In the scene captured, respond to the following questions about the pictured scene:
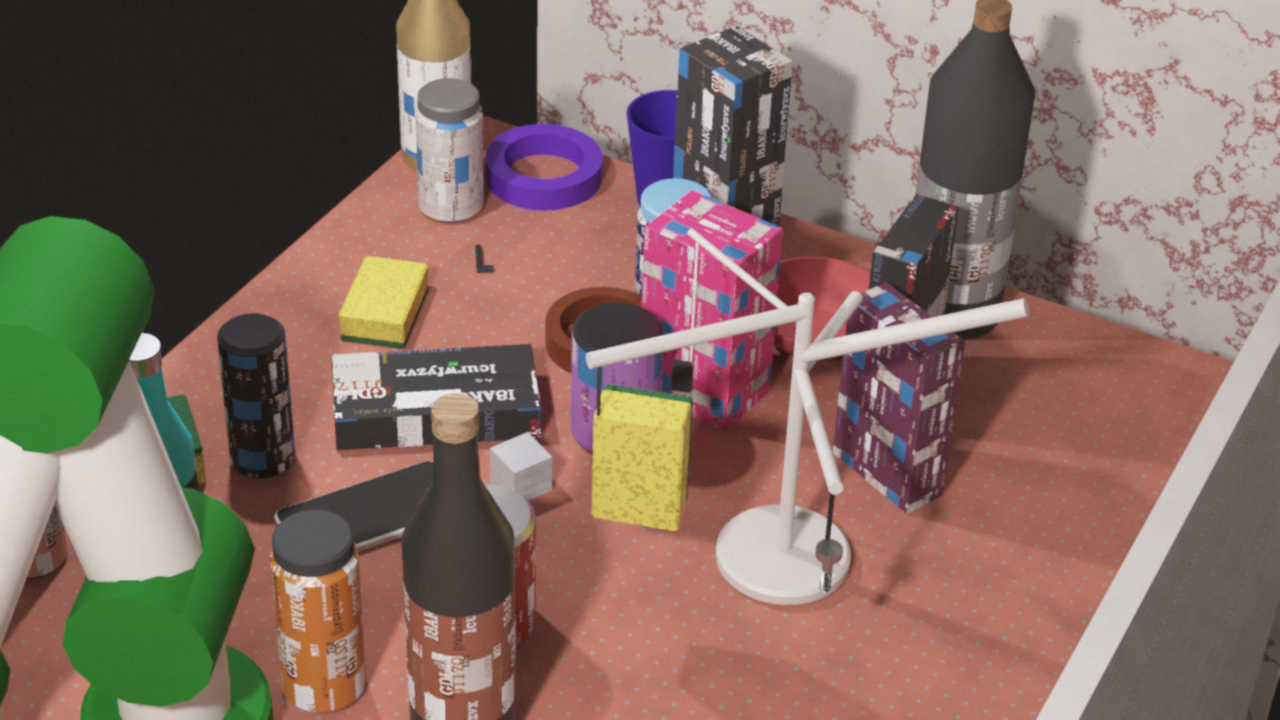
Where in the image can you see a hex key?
[479,261]

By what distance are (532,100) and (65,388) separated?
8.072 feet

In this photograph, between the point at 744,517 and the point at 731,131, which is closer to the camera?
the point at 744,517

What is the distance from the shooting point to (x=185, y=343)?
6.667 feet

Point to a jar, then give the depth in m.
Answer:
(449, 150), 2.126 m

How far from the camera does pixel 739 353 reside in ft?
6.30

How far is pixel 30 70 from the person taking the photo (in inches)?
151.76

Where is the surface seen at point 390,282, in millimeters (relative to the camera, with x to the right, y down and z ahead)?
(-218, -68, 2059)

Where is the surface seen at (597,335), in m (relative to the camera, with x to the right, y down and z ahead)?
(-0.034, -0.020, 1.880)

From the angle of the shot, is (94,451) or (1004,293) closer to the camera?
(94,451)

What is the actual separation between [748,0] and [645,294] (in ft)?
1.68

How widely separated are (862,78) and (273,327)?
742mm

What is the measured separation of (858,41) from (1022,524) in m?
0.61

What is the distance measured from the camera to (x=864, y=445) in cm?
190.1

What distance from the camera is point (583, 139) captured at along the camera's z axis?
2255mm

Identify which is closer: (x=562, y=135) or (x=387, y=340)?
(x=387, y=340)

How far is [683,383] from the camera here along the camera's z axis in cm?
183.0

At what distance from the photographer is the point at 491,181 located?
2.22 m

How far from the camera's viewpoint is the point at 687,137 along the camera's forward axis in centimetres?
208.1
